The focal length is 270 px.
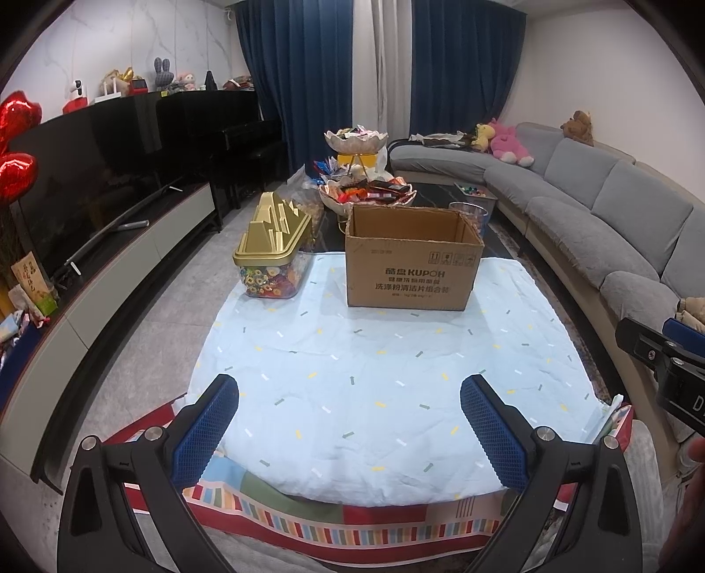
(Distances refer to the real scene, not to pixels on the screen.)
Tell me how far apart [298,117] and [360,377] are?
8.866 feet

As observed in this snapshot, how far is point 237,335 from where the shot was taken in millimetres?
460

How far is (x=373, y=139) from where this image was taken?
2.172 feet

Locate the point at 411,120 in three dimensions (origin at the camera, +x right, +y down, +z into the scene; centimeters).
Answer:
(62.5, -181.0, 225.3)

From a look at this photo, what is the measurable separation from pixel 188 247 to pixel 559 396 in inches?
73.79

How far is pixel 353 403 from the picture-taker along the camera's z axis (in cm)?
35.9

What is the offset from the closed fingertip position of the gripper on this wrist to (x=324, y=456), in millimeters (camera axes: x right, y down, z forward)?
(-31, 161, 167)

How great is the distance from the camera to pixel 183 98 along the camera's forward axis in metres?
1.157

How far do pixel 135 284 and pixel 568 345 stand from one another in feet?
5.152

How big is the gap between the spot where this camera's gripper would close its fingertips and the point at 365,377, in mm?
275

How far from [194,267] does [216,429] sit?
160.9cm

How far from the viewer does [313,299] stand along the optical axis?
20.91 inches

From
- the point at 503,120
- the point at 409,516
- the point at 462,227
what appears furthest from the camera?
the point at 503,120

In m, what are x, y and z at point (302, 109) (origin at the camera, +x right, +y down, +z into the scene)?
(-0.463, -1.883, 2.174)

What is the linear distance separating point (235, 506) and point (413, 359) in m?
0.332

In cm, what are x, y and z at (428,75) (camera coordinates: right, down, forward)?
(77.2, -220.2, 189.8)

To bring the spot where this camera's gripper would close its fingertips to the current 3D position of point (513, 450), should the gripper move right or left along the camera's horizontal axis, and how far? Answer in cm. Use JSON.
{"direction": "right", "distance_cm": 5.0}

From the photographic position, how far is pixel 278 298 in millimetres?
536

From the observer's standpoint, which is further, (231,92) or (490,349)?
(231,92)

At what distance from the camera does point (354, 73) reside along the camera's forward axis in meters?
1.918

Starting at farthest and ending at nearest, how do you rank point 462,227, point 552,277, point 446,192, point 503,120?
point 503,120, point 552,277, point 446,192, point 462,227

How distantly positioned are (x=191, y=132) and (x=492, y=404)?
2.114 meters

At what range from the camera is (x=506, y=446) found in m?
0.067

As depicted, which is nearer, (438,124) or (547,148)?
(547,148)

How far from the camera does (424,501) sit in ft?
0.806

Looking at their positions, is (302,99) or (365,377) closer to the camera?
(365,377)

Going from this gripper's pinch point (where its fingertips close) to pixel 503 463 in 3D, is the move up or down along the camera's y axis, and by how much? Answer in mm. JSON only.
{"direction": "down", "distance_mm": 18}
